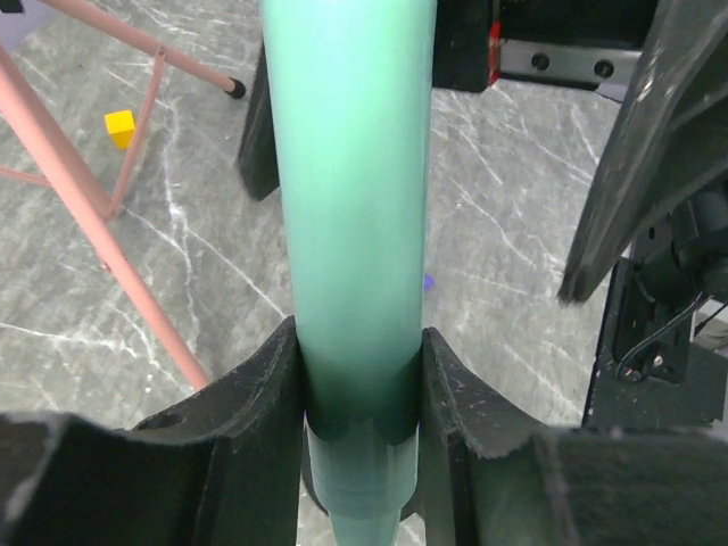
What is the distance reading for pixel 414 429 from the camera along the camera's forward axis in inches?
5.49

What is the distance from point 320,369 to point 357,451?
0.028m

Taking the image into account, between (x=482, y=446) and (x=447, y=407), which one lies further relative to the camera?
(x=447, y=407)

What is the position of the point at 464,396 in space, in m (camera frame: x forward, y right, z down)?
(0.090, 0.019, 0.023)

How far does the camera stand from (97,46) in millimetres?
582

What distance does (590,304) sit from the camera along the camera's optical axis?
481mm

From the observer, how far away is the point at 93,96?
550mm

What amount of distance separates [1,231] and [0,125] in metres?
0.131

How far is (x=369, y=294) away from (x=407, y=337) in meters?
0.018

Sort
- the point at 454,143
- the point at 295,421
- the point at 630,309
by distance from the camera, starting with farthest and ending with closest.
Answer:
the point at 454,143 → the point at 630,309 → the point at 295,421

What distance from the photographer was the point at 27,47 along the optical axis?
1.880 feet

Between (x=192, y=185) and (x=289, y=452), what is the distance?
449mm

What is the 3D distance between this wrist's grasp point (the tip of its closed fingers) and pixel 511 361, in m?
0.337

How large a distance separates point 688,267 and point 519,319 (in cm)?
15.1

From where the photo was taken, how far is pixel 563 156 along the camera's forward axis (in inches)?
22.06

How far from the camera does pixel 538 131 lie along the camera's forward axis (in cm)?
57.5

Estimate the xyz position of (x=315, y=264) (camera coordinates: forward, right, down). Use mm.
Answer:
(113, -11, -2)

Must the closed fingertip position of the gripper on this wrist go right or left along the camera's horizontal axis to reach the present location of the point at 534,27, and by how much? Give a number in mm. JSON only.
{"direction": "right", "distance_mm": 54}

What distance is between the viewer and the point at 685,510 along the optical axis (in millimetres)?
30

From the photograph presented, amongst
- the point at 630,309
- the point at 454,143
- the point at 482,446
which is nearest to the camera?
the point at 482,446

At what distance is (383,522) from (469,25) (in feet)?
0.523

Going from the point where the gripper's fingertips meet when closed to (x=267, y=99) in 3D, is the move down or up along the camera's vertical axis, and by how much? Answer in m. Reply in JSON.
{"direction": "up", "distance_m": 0.065}

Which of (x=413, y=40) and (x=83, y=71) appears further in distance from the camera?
(x=83, y=71)

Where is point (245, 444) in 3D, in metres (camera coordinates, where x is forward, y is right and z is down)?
(0.075, -0.018, 0.026)

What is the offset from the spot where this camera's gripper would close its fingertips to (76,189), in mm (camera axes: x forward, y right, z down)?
(149, -172, -68)

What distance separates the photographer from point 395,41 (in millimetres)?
92

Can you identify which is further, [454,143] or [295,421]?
[454,143]
